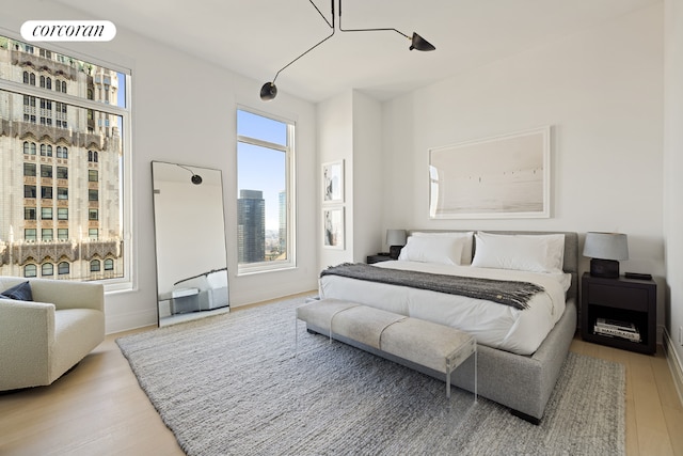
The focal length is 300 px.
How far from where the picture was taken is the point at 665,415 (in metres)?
1.74

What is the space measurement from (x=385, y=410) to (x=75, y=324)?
7.88 feet

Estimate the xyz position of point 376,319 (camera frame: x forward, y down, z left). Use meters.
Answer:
(2.13, 0.65, -0.25)

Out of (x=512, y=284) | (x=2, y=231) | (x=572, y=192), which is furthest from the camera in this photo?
(x=572, y=192)

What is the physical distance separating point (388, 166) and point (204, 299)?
3.38 metres

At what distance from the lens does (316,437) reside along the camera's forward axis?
1.59m

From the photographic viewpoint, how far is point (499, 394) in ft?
5.86

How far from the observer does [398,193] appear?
4.84 meters

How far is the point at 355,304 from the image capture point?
253 centimetres

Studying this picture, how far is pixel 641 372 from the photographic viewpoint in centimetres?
226

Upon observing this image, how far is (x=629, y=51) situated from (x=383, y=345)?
3733mm

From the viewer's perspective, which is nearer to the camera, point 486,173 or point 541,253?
point 541,253

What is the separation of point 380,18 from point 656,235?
3.39 meters

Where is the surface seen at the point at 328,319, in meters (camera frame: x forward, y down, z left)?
(2.30, 0.71, 0.10)

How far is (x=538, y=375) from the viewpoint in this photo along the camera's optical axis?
1649 millimetres

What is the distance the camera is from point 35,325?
197cm

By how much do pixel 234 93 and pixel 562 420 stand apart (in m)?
4.70

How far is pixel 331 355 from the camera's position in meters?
2.56

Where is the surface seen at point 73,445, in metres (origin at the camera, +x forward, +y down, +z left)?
(1.55, 1.13, 1.39)

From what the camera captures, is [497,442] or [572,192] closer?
[497,442]

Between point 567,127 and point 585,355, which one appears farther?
point 567,127

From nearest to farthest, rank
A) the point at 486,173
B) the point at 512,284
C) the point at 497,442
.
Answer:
1. the point at 497,442
2. the point at 512,284
3. the point at 486,173

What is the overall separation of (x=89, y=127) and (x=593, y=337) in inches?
214
